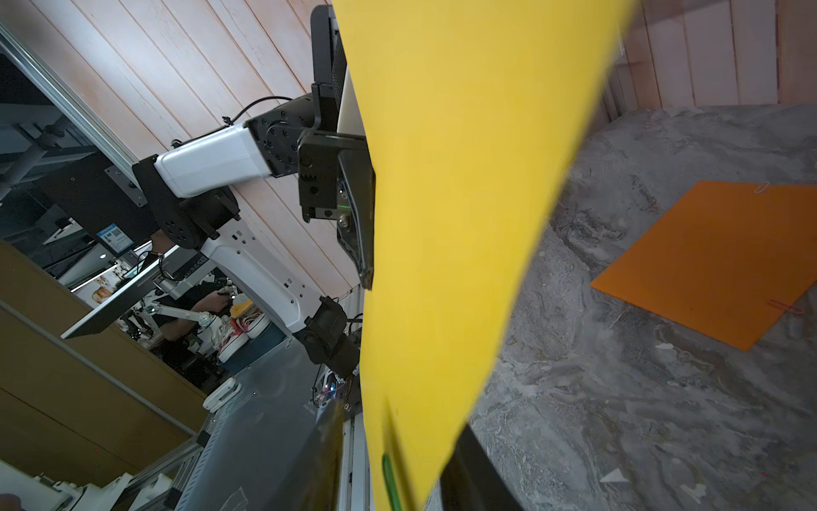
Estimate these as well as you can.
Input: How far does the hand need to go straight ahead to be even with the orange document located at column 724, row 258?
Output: Roughly 216mm ahead of the tips.
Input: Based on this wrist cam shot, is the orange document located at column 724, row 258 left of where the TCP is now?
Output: no
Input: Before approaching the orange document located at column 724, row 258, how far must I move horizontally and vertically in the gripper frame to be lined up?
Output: Go 361mm to the right and 57mm down.
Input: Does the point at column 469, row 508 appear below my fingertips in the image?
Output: Yes.
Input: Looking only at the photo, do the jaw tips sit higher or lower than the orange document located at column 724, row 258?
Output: The jaw tips are lower in the photo.
